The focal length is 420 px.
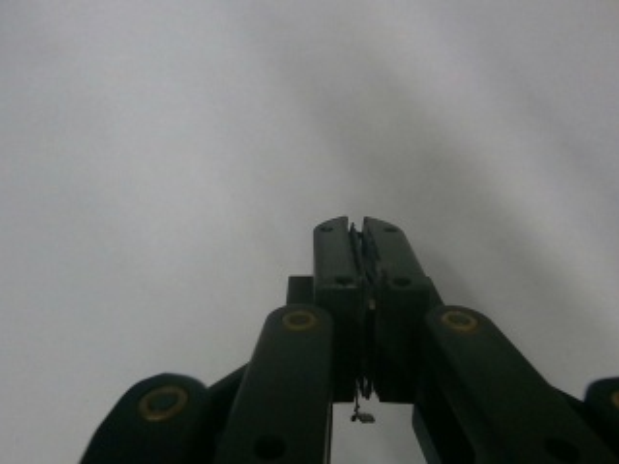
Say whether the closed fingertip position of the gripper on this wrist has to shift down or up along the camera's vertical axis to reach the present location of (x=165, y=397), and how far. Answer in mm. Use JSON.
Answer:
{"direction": "down", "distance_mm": 16}

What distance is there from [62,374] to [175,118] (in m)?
0.099

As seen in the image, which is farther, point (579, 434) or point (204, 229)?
point (204, 229)

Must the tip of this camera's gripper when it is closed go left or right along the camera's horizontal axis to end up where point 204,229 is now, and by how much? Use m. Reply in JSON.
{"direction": "left", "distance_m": 0.047}

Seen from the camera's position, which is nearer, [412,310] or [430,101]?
[412,310]

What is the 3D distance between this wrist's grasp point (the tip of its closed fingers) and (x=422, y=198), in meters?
0.053

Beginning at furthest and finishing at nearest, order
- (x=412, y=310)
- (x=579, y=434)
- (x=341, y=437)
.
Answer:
1. (x=341, y=437)
2. (x=412, y=310)
3. (x=579, y=434)

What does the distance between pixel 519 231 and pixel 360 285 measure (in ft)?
0.312

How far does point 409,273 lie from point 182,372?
0.099 m

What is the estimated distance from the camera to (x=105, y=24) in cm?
16.1

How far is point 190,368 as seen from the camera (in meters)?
0.146

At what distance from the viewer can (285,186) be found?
0.153 meters

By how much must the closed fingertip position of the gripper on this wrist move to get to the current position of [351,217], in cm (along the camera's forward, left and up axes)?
(3.9, -0.5, 1.2)

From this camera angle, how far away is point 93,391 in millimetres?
146

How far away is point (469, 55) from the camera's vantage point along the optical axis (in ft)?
0.516

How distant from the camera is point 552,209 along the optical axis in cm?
15.0

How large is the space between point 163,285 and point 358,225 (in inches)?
2.86

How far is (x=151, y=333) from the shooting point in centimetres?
14.7

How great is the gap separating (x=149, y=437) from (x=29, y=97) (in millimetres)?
157

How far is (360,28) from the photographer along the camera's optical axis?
0.522 feet

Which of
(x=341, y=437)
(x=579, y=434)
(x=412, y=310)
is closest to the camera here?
(x=579, y=434)

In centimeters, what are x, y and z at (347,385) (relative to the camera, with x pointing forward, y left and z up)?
(7.8, -0.7, -2.9)

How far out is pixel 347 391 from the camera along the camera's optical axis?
0.258 feet

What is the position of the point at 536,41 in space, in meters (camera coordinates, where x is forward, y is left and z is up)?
(0.157, -0.086, 0.072)

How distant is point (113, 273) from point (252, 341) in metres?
0.055

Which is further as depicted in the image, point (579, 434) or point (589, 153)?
point (589, 153)

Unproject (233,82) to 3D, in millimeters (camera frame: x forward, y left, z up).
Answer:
(157, 29, 56)
